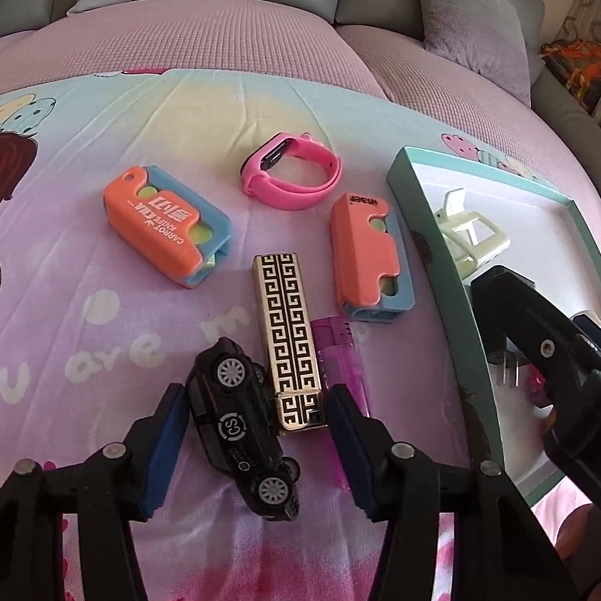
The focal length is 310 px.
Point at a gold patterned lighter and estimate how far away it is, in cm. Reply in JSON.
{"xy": [289, 347], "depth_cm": 12.9}
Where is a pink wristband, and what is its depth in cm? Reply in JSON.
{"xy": [292, 171], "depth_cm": 18.6}
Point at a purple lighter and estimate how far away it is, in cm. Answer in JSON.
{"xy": [340, 353], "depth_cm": 13.5}
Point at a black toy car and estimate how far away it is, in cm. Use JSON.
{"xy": [241, 425], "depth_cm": 10.3}
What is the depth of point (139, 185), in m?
0.143
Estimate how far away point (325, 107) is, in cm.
22.5
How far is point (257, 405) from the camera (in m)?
0.108
